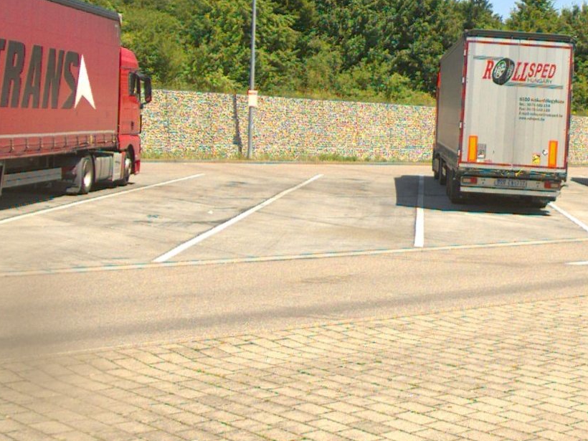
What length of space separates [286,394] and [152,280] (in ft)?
23.6

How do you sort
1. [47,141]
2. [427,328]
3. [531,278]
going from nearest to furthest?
[427,328] → [531,278] → [47,141]

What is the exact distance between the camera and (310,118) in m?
51.4

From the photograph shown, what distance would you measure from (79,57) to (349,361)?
18.9 meters

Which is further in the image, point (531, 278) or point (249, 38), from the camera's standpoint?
point (249, 38)

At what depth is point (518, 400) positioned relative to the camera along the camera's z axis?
21.7ft

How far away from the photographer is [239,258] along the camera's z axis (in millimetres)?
16731

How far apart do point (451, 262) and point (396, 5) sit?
146 feet

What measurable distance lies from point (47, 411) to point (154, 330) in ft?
11.2

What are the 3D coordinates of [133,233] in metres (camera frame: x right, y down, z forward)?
(-2.60, 0.19, 19.40)

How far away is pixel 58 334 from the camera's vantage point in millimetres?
9482

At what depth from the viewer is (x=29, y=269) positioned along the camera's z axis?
48.3ft

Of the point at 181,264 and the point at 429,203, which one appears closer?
the point at 181,264

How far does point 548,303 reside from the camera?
1032cm

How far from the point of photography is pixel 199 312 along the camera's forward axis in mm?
10723

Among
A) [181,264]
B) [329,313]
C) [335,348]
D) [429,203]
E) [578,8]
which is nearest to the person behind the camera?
[335,348]

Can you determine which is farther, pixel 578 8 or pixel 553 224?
pixel 578 8

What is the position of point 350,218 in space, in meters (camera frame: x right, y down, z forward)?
(1.15, -0.04, 23.64)

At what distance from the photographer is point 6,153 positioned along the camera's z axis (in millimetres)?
21566

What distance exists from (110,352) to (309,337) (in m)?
1.47

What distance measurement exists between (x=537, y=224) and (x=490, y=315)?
575 inches

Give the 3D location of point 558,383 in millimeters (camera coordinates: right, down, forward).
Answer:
(1628, 965, 7078)

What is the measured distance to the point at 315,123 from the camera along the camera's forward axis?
2030 inches
